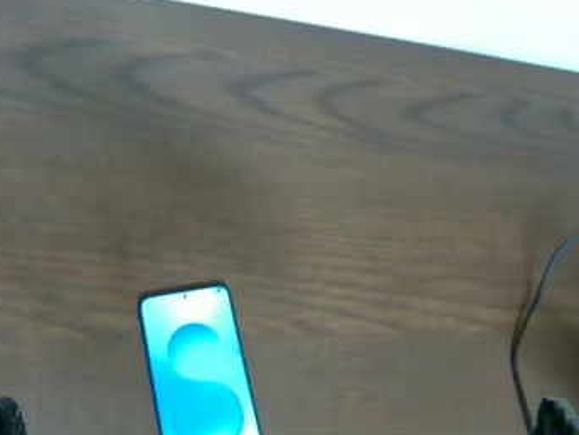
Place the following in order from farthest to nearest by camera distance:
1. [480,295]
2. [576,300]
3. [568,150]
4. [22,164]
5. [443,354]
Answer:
[568,150]
[576,300]
[480,295]
[443,354]
[22,164]

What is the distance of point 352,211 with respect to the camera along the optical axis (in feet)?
1.78

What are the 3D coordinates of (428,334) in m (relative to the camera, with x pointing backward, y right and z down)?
(-0.512, 0.131, 0.111)

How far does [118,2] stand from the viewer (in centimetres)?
56.0

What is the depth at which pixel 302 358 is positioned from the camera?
0.47 metres

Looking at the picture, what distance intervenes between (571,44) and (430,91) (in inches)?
8.61

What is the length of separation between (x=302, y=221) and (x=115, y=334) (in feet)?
0.65

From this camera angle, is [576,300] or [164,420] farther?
[576,300]

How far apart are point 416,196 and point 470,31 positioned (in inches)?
9.31

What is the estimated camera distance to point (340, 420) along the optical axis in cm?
45.2

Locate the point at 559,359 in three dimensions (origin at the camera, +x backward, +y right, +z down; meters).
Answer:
(-0.547, 0.274, 0.145)

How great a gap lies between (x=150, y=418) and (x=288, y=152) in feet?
0.92

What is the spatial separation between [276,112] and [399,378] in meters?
0.29

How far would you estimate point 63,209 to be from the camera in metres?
0.46

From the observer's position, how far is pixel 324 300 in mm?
493

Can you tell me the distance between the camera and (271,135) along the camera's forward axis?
55.0 cm

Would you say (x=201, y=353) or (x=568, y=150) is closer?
(x=201, y=353)

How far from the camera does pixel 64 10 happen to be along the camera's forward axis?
53.6cm

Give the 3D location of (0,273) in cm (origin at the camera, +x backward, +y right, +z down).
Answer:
(-41.9, -22.3, 4.4)

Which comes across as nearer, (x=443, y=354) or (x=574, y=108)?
(x=443, y=354)

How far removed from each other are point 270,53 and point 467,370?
0.38 meters

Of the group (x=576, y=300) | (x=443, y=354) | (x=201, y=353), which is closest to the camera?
(x=201, y=353)

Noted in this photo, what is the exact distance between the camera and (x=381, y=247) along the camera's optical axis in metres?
0.54
